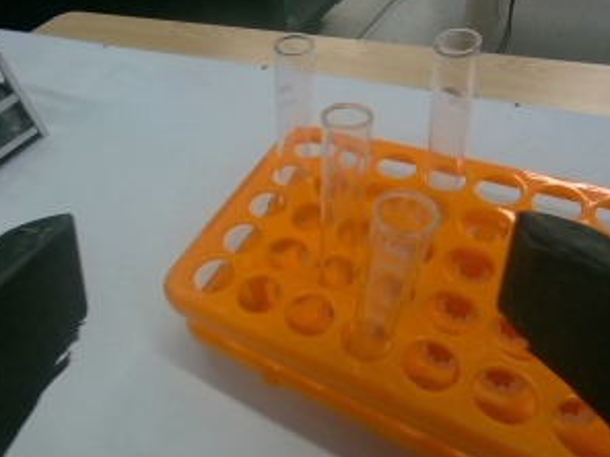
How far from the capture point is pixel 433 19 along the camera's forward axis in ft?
6.232

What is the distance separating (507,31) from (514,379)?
1.530 meters

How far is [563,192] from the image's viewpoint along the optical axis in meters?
0.199

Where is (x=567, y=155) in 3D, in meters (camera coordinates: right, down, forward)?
(0.153, -0.043, 0.280)

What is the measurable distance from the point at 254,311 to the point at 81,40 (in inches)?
19.67

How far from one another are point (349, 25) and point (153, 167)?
1.856 m

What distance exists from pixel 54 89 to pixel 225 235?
31.6cm

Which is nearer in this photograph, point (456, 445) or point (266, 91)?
point (456, 445)

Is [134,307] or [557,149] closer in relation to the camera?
[134,307]

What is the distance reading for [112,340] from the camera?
21.8cm

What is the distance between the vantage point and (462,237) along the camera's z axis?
18.5cm

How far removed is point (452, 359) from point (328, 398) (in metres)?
0.050

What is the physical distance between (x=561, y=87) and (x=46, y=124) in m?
0.413

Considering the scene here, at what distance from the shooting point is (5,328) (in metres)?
0.062

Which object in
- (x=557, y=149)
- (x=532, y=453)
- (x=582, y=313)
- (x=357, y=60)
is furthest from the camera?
(x=357, y=60)

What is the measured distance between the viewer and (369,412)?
6.50 inches

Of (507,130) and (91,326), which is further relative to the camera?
(507,130)

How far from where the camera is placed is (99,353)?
0.702 feet

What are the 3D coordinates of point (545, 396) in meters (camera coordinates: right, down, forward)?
(0.072, 0.051, 0.142)

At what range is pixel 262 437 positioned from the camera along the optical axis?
0.183 m

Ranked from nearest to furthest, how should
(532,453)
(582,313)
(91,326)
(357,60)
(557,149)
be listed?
1. (582,313)
2. (532,453)
3. (91,326)
4. (557,149)
5. (357,60)

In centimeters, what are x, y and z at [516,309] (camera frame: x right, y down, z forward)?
(3.9, 1.5, 8.7)

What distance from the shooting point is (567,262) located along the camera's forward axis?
76mm
